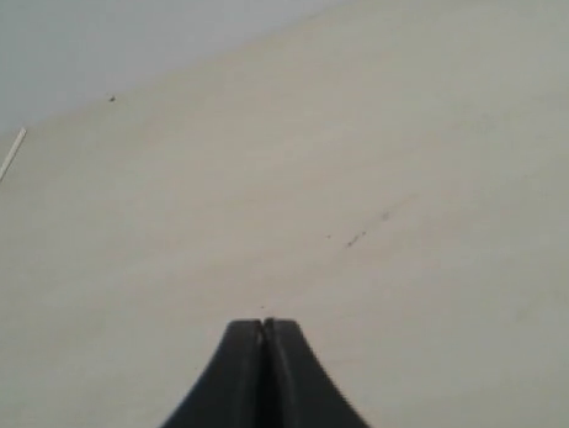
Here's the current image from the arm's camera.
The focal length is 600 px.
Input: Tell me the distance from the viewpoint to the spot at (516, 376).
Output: 272 millimetres.
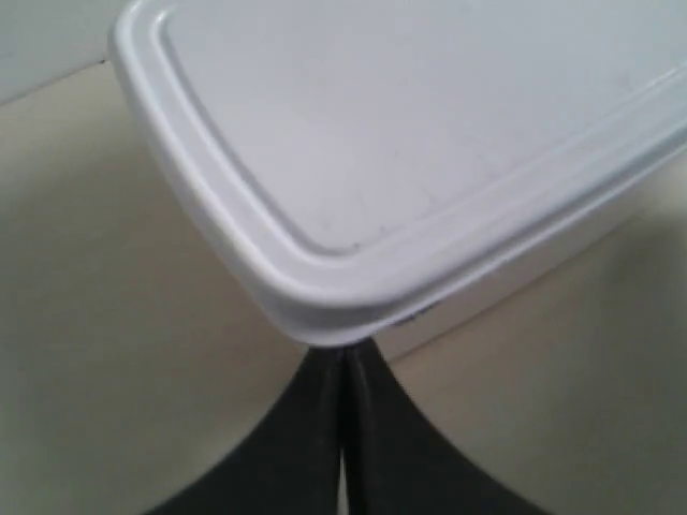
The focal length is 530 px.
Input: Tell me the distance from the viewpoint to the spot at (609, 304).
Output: 169 millimetres.
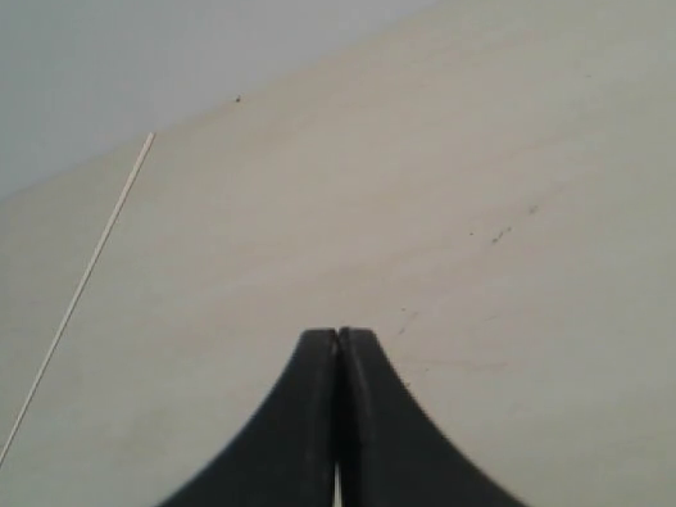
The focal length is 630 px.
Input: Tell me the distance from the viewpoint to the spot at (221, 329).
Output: 420 millimetres.
